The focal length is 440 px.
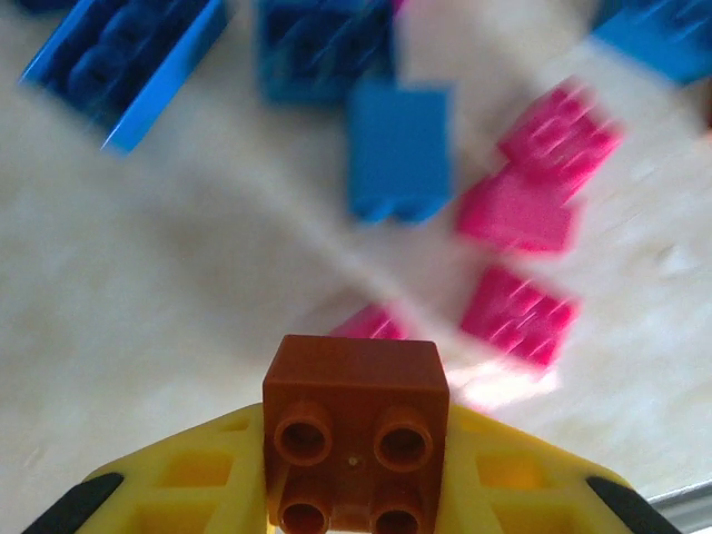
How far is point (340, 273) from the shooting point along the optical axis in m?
0.169

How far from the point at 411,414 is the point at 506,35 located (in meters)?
0.164

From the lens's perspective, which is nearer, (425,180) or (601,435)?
(425,180)

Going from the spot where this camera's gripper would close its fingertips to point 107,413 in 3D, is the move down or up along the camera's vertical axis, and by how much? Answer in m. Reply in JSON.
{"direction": "down", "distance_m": 0.019}

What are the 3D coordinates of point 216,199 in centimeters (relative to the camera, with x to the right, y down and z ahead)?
(-4.9, -2.6, 16.2)

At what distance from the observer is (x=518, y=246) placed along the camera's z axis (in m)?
0.156

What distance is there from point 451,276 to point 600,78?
104mm

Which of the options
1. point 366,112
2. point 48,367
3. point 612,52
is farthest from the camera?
point 612,52

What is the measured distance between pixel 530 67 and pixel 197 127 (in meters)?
0.133

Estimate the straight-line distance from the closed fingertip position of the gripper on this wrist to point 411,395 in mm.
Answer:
30

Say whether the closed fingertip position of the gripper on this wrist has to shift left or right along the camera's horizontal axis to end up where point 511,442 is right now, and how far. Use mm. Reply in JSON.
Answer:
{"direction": "right", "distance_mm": 26}

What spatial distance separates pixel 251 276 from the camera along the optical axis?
16.5cm

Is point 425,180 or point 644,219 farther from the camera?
point 644,219

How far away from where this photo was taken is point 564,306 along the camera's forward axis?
0.518 ft

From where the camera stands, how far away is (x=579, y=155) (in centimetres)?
15.6

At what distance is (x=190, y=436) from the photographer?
0.073 meters

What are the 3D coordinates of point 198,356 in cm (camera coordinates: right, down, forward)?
(-5.6, 3.2, 16.4)

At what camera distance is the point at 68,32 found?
0.441ft

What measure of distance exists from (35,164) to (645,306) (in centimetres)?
24.7

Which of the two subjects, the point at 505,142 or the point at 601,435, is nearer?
the point at 505,142

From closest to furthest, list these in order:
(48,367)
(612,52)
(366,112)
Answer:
(366,112)
(48,367)
(612,52)

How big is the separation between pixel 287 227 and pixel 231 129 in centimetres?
4.2

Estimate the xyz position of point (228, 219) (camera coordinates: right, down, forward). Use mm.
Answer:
(-45, -19, 163)

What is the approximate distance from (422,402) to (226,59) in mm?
146

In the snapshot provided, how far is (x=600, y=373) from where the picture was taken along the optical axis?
185mm

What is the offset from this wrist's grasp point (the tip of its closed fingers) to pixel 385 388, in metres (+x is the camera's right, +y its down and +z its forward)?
(0.005, -0.016, -0.024)

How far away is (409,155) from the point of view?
0.139 meters
